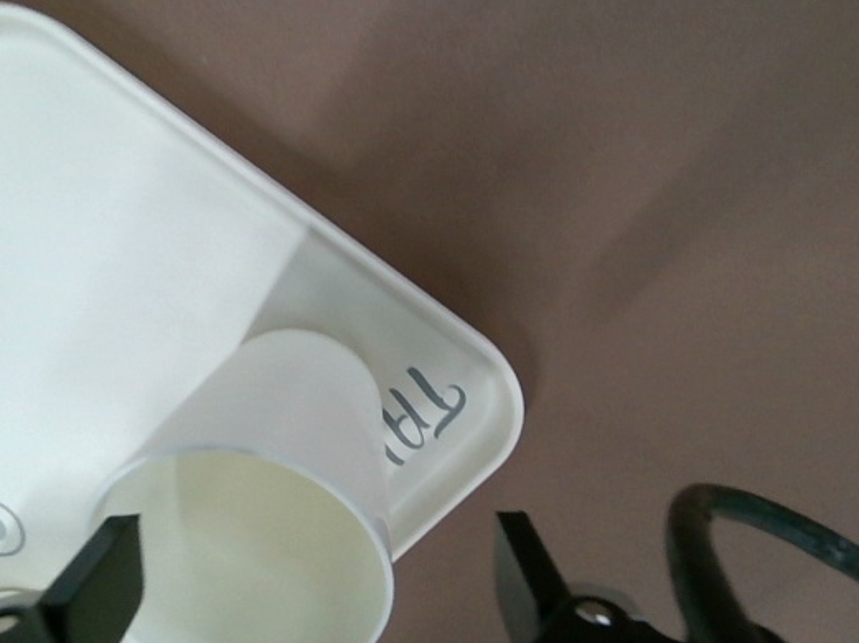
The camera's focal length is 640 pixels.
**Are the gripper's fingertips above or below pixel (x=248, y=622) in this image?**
Above

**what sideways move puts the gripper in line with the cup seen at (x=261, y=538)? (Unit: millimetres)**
17 mm to the left

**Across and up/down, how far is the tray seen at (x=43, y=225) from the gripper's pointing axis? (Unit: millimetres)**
94 mm to the left, 77 mm up

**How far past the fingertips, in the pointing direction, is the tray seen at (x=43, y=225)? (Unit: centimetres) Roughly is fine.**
Around 6 cm

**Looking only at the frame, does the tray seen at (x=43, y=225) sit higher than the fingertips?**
Yes

